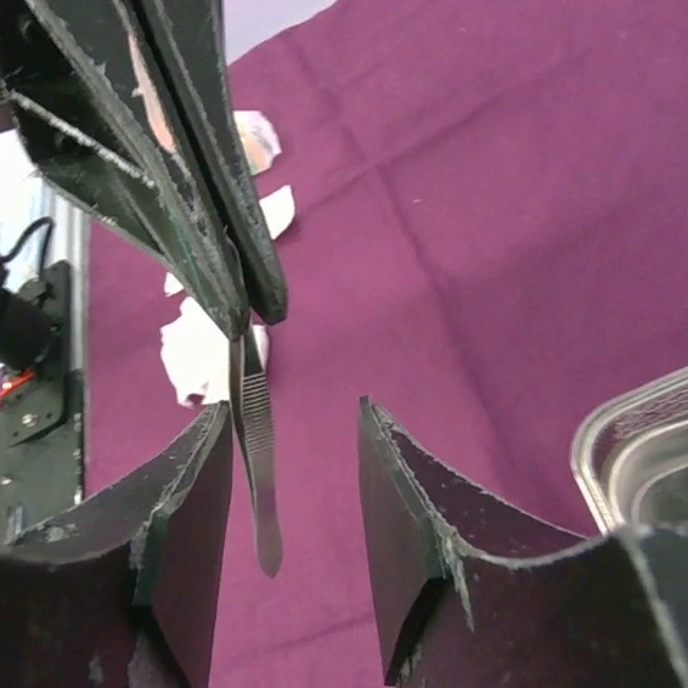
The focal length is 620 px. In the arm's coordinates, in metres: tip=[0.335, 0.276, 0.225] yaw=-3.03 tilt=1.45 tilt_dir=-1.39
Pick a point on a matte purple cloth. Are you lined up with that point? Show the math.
Matte purple cloth: at (601, 178)
Spot straight below the gripper: (484, 574)
Gap right in the picture ≈ 0.108 m
Gap up in the picture ≈ 0.226 m
Picture right, in the arm's axes = (cos(yaw), sin(yaw)) = (cos(-3.03), sin(-3.03)) = (-0.994, -0.111)
Picture up, in the arm's axes = (-sin(yaw), cos(yaw)) = (0.111, -0.994)
Move = gap right × picture right + gap up × picture up = 0.108 × (-0.994, -0.111) + 0.226 × (0.111, -0.994) = (-0.082, -0.237) m
Goal = tip + move = (0.335, 0.276) + (-0.082, -0.237) = (0.253, 0.039) m
Length of the move = √((-0.082)² + (-0.237)²) = 0.251 m
Lined up (within 0.02 m)? 0.251 ≥ 0.02, so no
